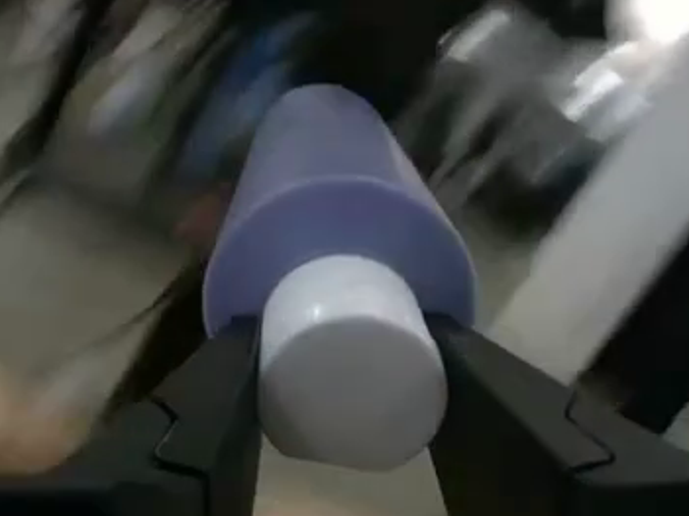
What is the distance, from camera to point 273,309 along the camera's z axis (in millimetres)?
97

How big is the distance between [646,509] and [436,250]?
0.205 ft

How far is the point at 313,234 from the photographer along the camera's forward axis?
0.357 ft

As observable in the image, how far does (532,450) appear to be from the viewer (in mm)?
69

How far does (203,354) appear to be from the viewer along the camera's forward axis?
0.286 ft

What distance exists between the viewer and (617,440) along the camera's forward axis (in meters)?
0.07

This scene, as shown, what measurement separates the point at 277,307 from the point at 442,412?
2.8 cm

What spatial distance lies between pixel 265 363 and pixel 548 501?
39mm

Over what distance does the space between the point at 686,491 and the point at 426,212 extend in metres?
0.07

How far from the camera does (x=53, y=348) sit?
1.94m

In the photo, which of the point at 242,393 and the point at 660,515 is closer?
the point at 660,515

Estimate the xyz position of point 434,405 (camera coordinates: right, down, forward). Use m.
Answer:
(0.012, 0.020, 0.089)

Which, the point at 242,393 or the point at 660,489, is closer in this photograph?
the point at 660,489

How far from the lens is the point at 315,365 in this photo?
87 millimetres

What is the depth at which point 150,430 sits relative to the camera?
0.07 metres

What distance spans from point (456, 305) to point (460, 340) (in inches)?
0.72

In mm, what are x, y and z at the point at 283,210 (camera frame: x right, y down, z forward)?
(-11, -8, 107)

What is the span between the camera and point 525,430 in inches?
2.79

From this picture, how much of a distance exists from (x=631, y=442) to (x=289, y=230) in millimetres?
60

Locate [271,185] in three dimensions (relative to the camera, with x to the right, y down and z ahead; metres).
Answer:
(-0.013, -0.013, 0.112)
